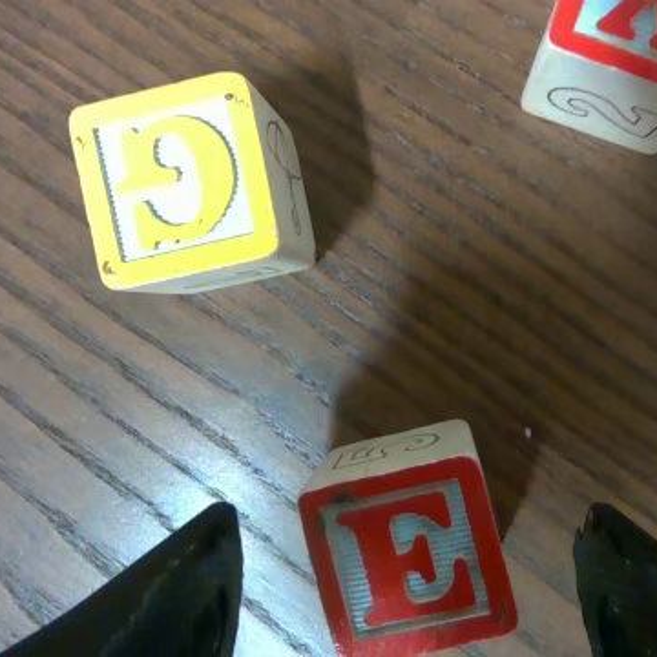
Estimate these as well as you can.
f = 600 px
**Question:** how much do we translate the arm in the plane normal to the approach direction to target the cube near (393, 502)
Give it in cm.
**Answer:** left by 0.1cm; up by 0.7cm

